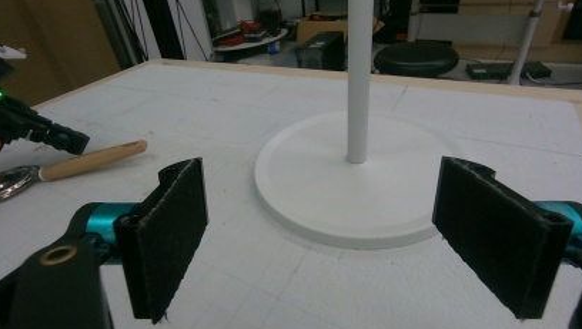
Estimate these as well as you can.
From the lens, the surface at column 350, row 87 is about 26.8 cm away.
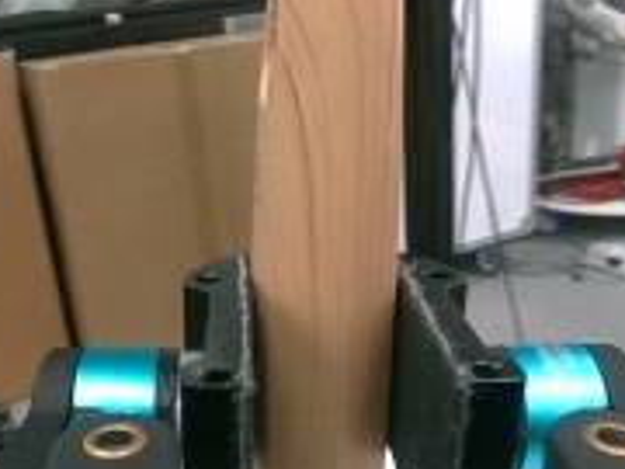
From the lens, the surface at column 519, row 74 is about 264.3 cm away.
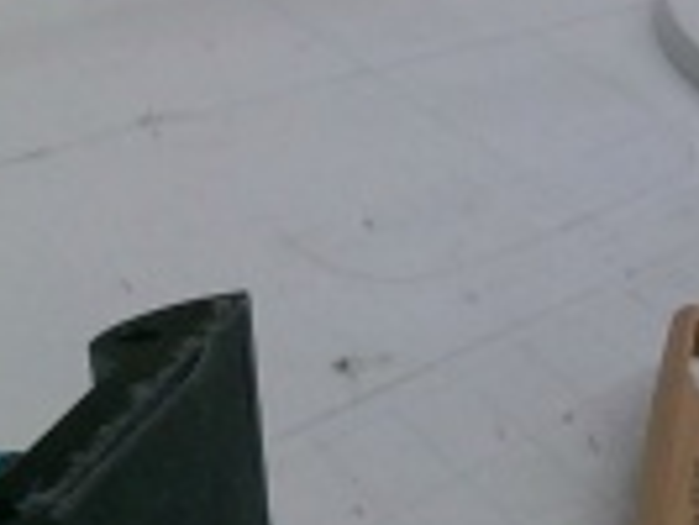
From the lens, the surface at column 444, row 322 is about 28.1 cm away.
